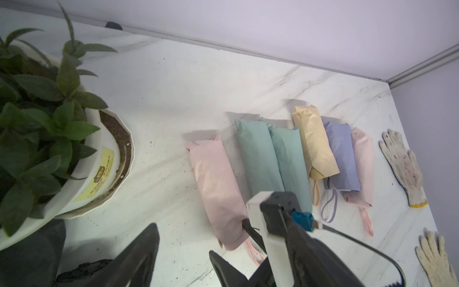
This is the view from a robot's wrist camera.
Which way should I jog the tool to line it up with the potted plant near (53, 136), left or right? left
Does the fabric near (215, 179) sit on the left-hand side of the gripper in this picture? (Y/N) Y
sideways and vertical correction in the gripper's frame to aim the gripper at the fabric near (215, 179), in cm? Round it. left: 2, down: 9
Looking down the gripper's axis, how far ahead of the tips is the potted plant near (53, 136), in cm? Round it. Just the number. 4
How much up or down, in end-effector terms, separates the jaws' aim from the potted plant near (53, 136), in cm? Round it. up: 4
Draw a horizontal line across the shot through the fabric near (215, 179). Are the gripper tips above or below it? below
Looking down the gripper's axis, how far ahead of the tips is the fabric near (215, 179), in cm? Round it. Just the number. 15
